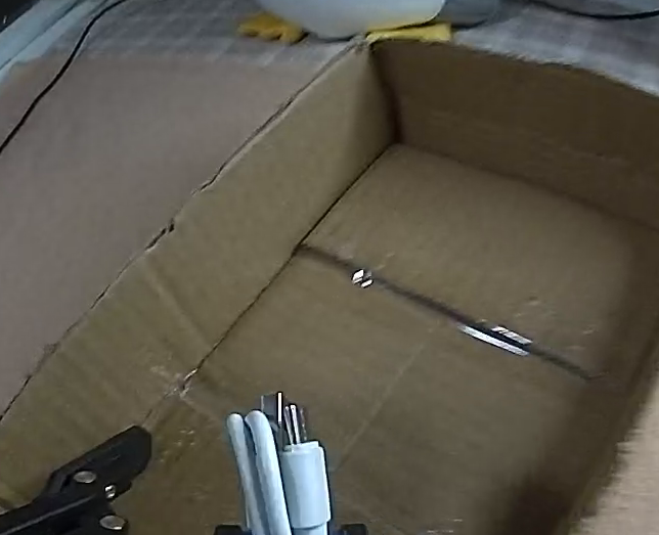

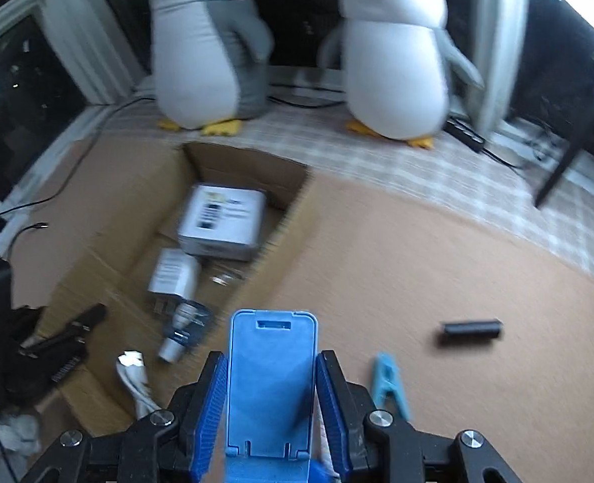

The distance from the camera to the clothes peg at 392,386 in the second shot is 193 millimetres.
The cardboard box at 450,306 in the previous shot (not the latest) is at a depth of 246 millimetres.
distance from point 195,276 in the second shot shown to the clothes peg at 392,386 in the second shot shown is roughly 193 millimetres
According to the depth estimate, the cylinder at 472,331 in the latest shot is 203 millimetres from the camera.
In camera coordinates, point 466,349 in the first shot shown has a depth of 232 millimetres.
